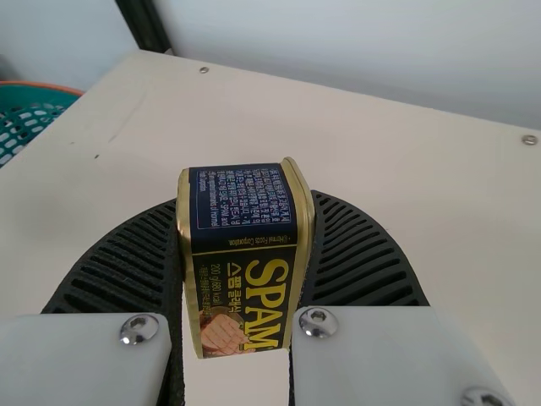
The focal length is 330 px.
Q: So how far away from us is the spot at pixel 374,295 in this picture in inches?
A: 3.1 inches.
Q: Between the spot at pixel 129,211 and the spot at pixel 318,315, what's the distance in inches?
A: 14.5 inches.
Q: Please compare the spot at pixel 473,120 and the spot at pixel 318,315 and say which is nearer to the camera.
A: The spot at pixel 318,315.
